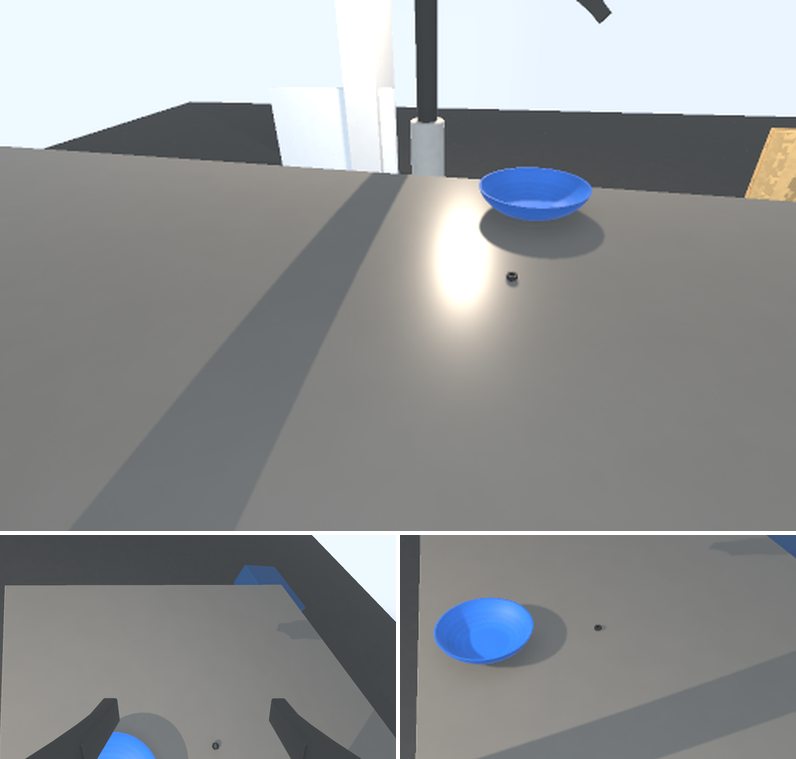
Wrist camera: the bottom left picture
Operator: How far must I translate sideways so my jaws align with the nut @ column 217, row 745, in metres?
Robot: right by 0.046 m
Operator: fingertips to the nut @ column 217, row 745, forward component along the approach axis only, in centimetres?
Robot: 22.1 cm
